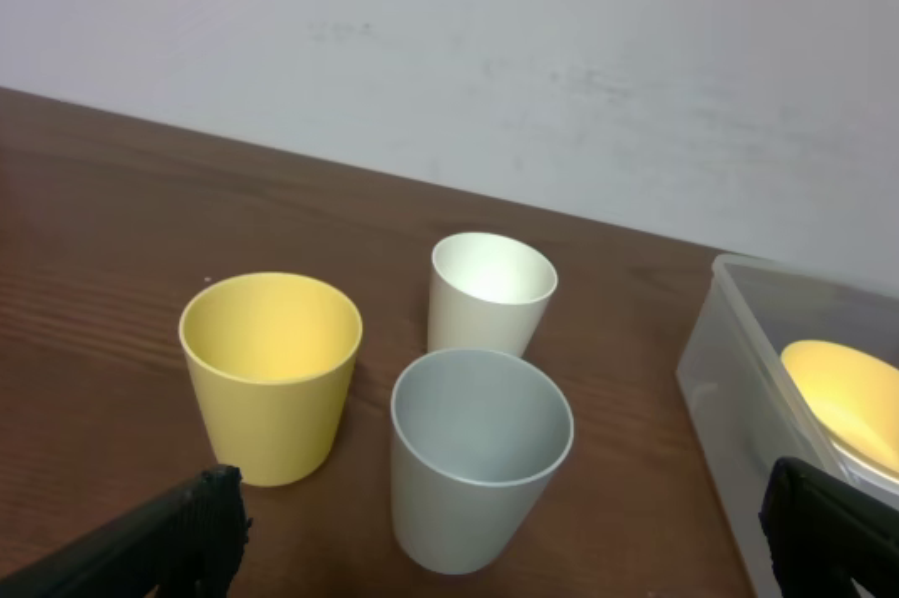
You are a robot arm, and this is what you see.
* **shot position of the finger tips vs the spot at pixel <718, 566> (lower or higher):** higher
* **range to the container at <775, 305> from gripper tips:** 346 mm
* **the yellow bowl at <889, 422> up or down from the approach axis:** down
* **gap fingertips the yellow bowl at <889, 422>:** 372 mm
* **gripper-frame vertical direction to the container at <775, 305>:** down
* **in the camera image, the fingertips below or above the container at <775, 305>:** below
